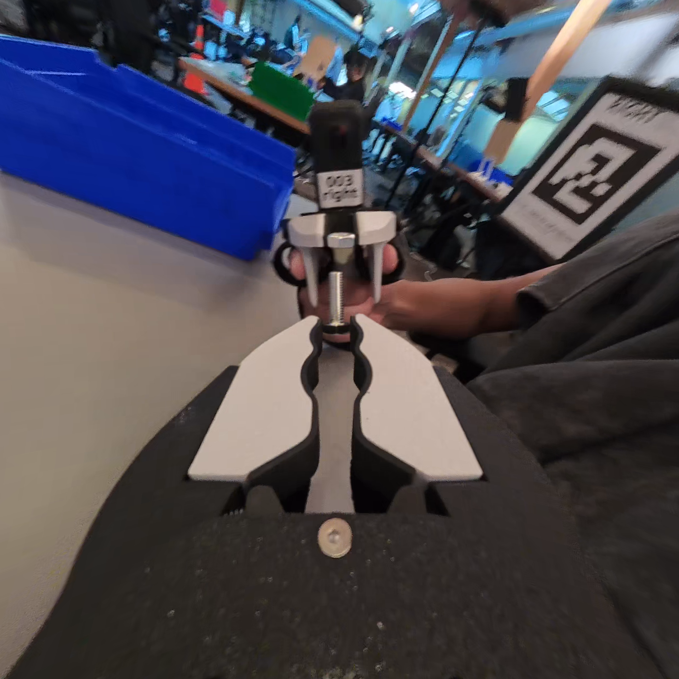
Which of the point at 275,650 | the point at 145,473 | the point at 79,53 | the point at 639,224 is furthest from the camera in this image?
the point at 79,53

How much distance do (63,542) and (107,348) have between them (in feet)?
0.403

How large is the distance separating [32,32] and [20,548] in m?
4.511

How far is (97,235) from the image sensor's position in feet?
0.936

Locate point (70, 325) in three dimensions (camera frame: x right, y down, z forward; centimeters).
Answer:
(-19.8, -1.1, 21.0)

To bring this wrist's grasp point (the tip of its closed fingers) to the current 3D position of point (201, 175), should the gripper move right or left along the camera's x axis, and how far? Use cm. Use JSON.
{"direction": "left", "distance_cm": 14.0}

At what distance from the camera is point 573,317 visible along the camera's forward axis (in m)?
0.320

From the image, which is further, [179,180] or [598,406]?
[179,180]

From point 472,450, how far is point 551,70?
4679 millimetres

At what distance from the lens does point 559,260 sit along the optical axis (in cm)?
60.9

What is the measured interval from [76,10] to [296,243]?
12.256 ft

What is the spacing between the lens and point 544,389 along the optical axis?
263 millimetres

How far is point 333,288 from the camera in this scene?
0.147 meters

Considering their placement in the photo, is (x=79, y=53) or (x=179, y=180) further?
(x=79, y=53)

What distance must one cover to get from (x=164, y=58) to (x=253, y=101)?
4.352m

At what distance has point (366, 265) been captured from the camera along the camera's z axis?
0.221 meters

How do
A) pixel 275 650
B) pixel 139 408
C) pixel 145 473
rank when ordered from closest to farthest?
pixel 275 650
pixel 145 473
pixel 139 408

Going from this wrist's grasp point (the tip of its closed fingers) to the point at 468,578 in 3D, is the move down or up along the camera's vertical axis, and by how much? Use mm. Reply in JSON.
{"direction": "down", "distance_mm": 47}

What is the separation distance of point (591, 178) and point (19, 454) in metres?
0.884

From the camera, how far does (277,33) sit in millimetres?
4688

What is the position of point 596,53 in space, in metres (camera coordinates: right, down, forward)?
(3.449, -3.848, 3.829)

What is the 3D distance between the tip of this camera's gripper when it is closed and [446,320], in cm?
31.7

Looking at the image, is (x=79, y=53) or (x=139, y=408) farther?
(x=79, y=53)

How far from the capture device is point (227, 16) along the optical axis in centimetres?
460.6

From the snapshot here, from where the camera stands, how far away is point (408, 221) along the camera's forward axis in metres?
3.388

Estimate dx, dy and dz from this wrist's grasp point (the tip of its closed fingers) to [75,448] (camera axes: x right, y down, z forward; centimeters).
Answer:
(-14.8, 7.1, 1.8)

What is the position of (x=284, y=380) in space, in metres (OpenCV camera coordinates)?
(-0.017, 0.013, 0.088)
